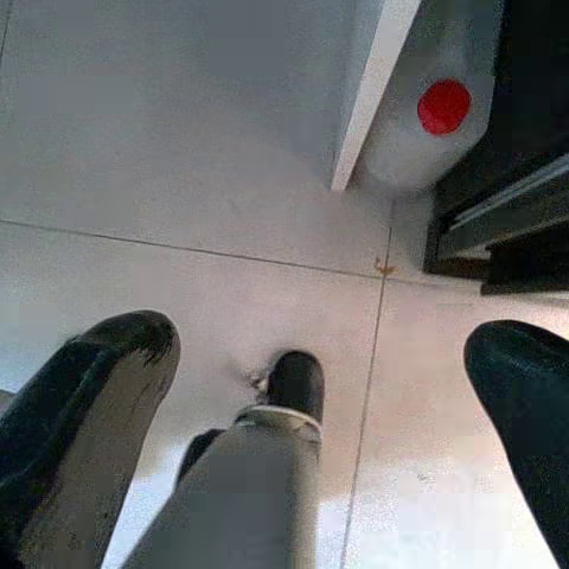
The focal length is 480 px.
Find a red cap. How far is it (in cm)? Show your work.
Position in the image: (442, 106)
Edge pixels: (426, 130), (460, 83)
Size in the image = sqrt((460 - 426)^2 + (130 - 83)^2) = 58 px
Actual size: about 4.9 cm
Depth = focal length * actual size / size in the image = 480 * 4.9 / 58 = 40.6 cm
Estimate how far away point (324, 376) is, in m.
0.637
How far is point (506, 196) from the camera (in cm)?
42.7
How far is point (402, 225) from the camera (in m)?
0.634
